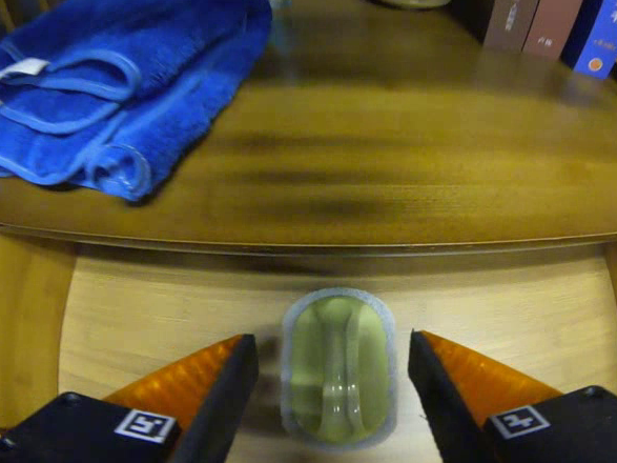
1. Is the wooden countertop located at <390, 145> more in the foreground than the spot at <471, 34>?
yes
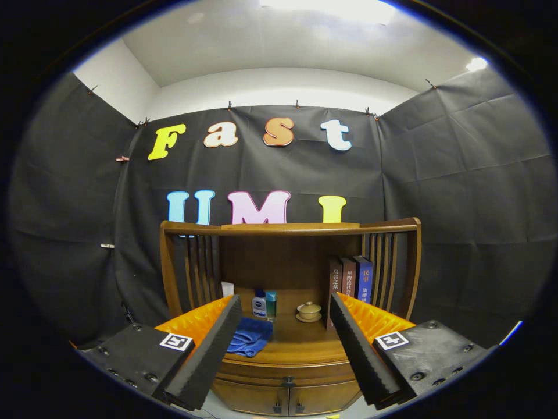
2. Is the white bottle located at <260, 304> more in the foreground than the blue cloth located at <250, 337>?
no
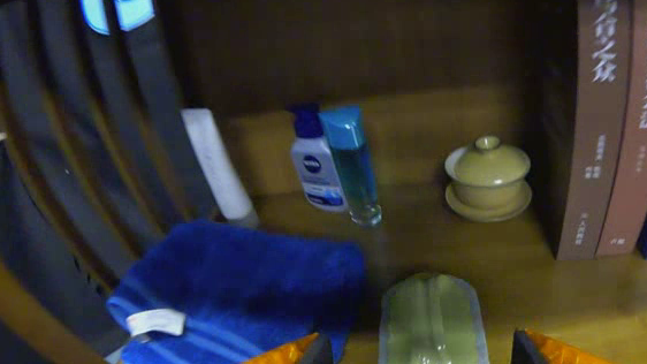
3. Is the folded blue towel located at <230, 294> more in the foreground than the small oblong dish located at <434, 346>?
no
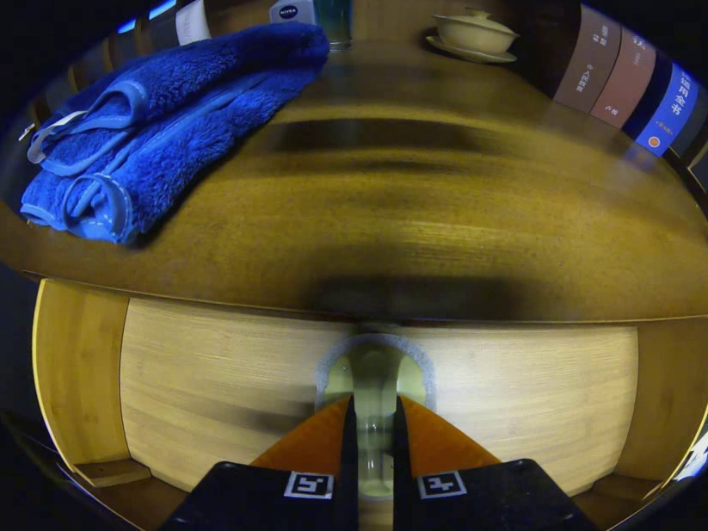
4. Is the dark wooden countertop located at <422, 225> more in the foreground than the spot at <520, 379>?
yes
